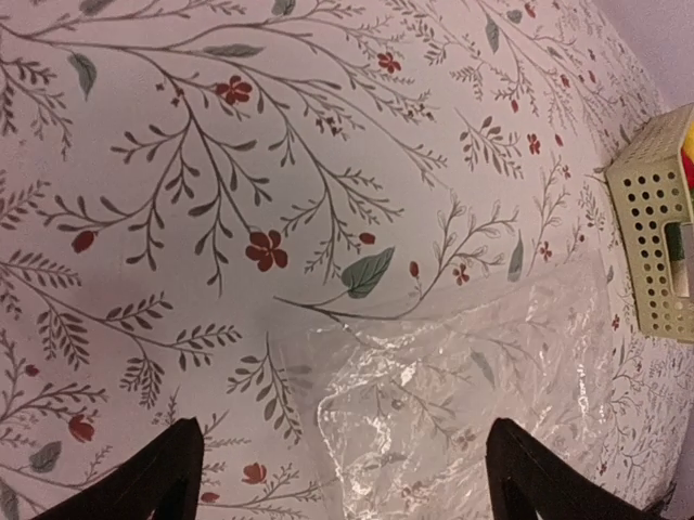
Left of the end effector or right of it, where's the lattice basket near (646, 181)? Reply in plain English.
My answer: right.
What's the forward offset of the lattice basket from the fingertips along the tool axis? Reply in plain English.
Looks like 19.0 centimetres.
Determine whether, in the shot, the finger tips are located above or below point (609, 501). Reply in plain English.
The finger tips appear above point (609, 501) in the shot.
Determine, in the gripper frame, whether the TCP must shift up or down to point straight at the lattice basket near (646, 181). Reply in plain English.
Shift up.
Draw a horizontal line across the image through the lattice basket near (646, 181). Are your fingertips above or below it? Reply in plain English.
The fingertips appear below the lattice basket near (646, 181) in the image.
